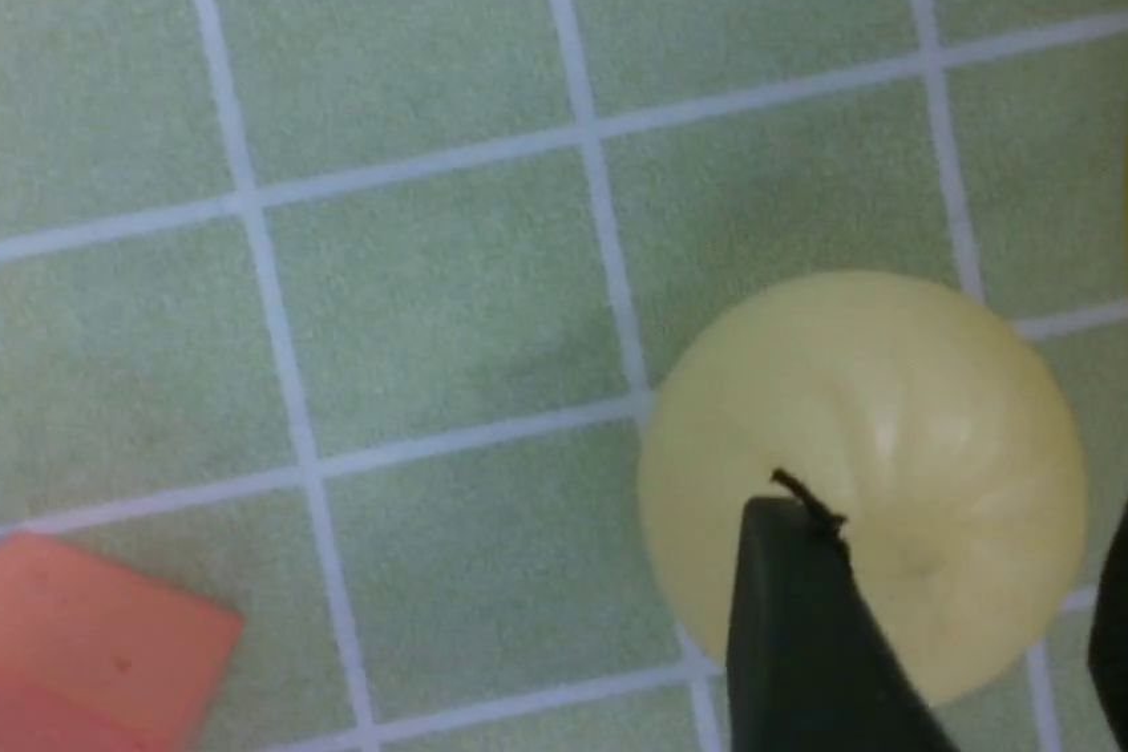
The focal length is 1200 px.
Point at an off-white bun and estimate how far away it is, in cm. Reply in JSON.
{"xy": [856, 381], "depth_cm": 13.7}
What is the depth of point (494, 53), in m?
0.167
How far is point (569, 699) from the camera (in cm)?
17.4
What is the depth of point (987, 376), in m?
0.137
